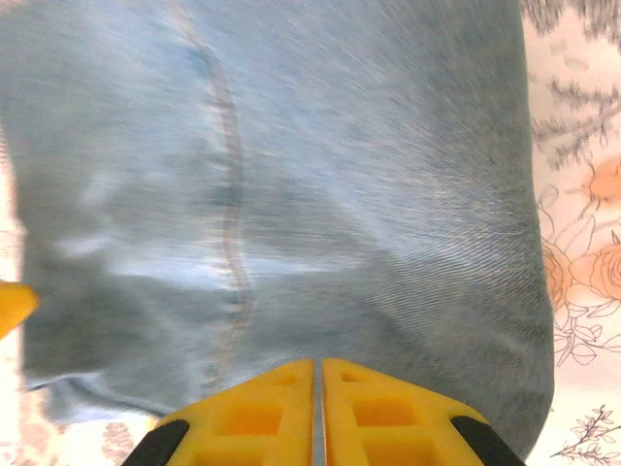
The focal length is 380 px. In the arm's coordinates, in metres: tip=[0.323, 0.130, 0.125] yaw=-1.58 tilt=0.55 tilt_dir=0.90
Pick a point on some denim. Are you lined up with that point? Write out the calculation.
Denim: at (264, 183)
Where the gripper would land: (398, 292)
Offset right in the image ~ -0.065 m
Offset up in the image ~ 0.049 m
Image right, in the arm's axes = (cos(yaw), sin(yaw)) = (cos(-1.58), sin(-1.58)) = (-0.009, -1.000)
Image up, in the arm's axes = (-sin(yaw), cos(yaw)) = (1.000, -0.009)
Move = offset right * image right + offset up * image up = -0.065 * (-0.009, -1.000) + 0.049 * (1.000, -0.009) = (0.050, 0.065) m
Goal = tip + move = (0.323, 0.130) + (0.050, 0.065) = (0.373, 0.195) m
Distance to move = sqrt(0.050**2 + 0.065**2) = 0.082 m
Lined up (within 0.02 m)? 0.082 >= 0.02, so no
